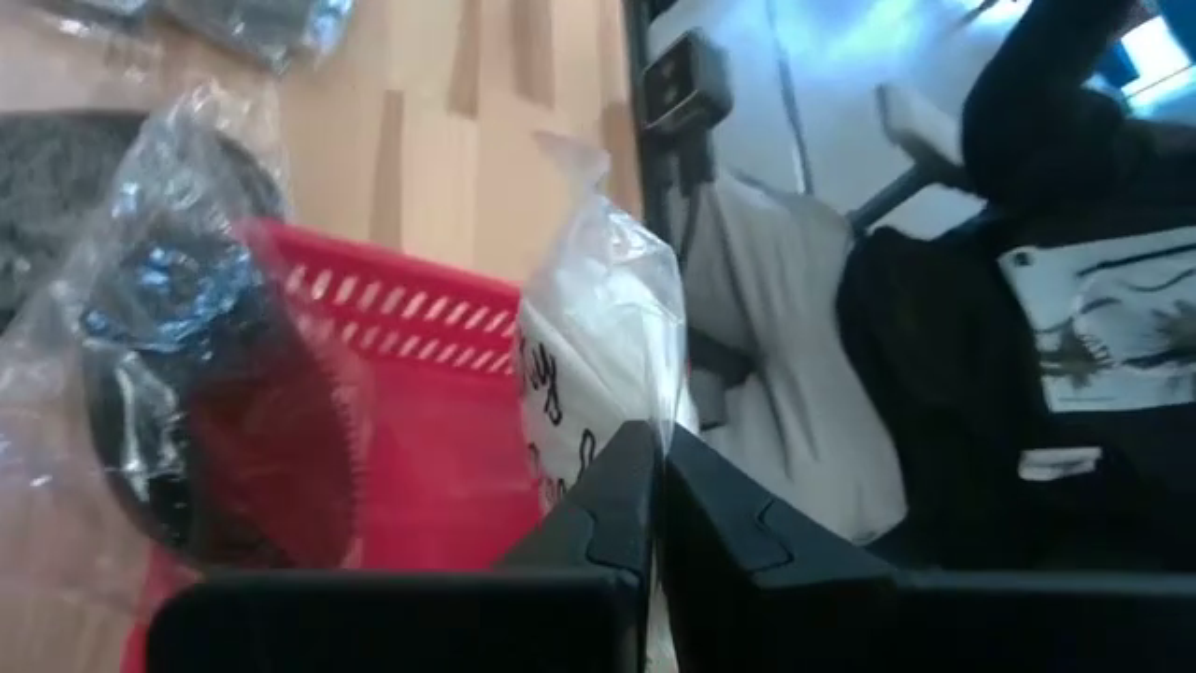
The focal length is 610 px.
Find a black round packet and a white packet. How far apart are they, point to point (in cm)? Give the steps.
Black round packet: pixel (187, 382), depth ~ 11.5 cm
White packet: pixel (602, 356), depth ~ 11.3 cm
Gap in the image plane ~ 7.9 cm
Depth gap = 11.5 - 11.3 = 0.2 cm
Straight-line distance = sqrt(gap in the image plane**2 + depth gap**2) = sqrt(7.9**2 + 0.2**2) = 7.9 cm
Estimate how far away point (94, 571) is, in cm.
16.0
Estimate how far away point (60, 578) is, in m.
0.16
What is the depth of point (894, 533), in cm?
77.5
